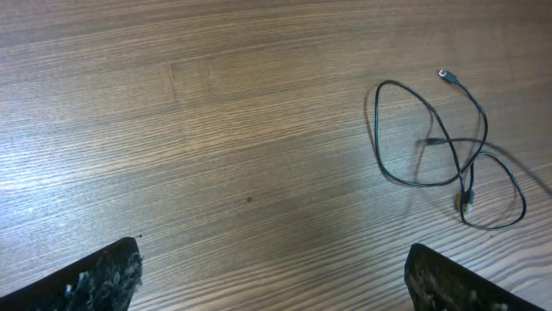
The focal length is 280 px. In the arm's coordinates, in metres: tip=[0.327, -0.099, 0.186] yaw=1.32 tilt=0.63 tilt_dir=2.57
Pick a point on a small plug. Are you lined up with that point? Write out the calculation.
Small plug: pixel (447, 76)
Going straight down, the gripper lands at: (230, 215)
Offset right in the picture ~ 0.286 m
Offset up in the picture ~ 0.185 m
Picture right, in the arm's axes = (cos(yaw), sin(yaw)) = (cos(1.32), sin(1.32)) = (0.248, 0.969)
Picture up, in the arm's axes = (-sin(yaw), cos(yaw)) = (-0.969, 0.248)
Move = offset right * picture right + offset up * picture up = 0.286 * (0.248, 0.969) + 0.185 * (-0.969, 0.248) = (-0.108, 0.323) m
New position = tip + move = (0.327, -0.099) + (-0.108, 0.323) = (0.219, 0.224) m
Length of the move = sqrt((-0.108)**2 + 0.323**2) = 0.341 m
Lined up (within 0.02 m)? 0.341 >= 0.02, so no
